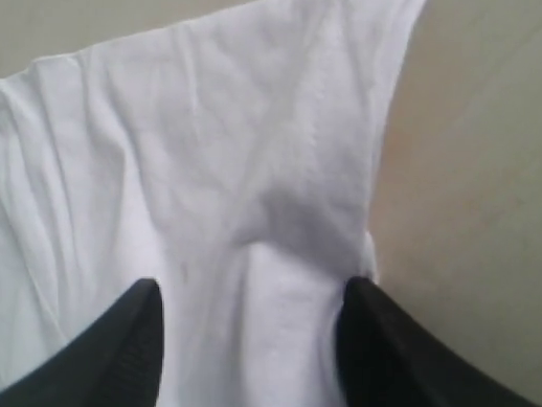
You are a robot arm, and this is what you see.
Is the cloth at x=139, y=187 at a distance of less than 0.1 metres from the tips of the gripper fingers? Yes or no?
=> Yes
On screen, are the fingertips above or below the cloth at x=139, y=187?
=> Below
